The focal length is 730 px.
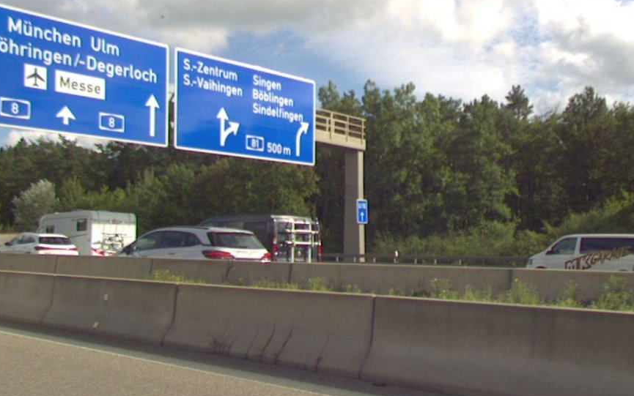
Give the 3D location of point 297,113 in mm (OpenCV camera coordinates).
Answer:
(-927, -4164, 37525)

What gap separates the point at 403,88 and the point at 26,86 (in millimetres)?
26809

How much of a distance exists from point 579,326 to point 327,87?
4598cm

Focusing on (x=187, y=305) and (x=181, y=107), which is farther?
(x=181, y=107)

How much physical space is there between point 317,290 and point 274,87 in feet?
91.2

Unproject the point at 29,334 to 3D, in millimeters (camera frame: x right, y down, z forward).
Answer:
(-4402, 2042, 11524)

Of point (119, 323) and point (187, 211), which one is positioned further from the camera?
point (187, 211)

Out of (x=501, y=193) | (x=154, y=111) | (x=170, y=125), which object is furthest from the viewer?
(x=501, y=193)

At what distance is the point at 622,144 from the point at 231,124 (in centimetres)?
3918

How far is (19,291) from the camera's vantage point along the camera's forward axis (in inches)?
520

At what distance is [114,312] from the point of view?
35.7ft

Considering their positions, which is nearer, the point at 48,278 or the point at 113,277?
the point at 48,278

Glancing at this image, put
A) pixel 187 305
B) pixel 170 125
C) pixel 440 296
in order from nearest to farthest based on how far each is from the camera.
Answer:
pixel 440 296 < pixel 187 305 < pixel 170 125

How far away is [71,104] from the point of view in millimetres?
28923

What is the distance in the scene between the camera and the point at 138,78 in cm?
3108

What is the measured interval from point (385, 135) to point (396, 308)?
4032cm

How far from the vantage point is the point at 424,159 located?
51542 millimetres

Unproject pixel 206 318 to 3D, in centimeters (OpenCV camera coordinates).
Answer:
(-138, 148, 928)

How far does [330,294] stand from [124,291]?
4130 millimetres

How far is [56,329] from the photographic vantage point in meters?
11.7

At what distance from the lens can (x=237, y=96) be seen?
3477 centimetres

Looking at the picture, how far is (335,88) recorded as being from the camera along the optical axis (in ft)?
168

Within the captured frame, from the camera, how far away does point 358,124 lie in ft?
137
